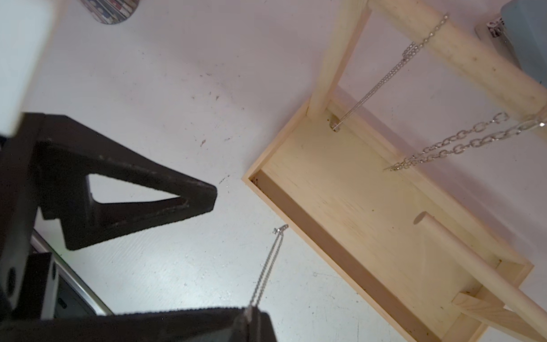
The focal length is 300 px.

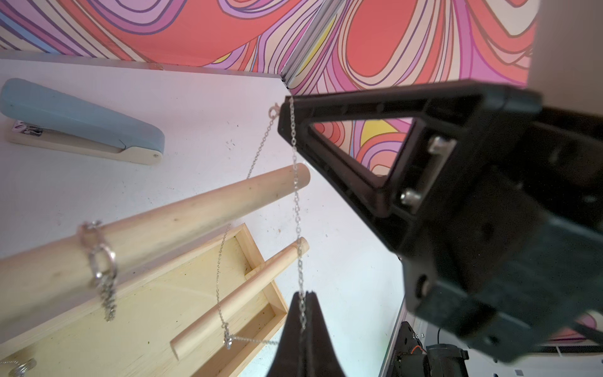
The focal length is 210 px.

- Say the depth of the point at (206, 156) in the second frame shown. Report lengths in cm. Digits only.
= 39.6
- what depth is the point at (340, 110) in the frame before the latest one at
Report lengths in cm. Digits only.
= 38.9
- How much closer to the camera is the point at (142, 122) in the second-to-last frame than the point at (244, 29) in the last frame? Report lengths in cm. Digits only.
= 9.9
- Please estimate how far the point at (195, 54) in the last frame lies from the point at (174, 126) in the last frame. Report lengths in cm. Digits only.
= 21.1
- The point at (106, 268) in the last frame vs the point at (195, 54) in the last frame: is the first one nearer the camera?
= Yes.
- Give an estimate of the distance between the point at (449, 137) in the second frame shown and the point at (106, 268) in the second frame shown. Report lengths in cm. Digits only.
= 12.4
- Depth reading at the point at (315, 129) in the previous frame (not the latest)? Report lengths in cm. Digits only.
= 41.4
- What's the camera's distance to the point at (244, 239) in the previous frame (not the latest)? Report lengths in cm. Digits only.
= 40.0
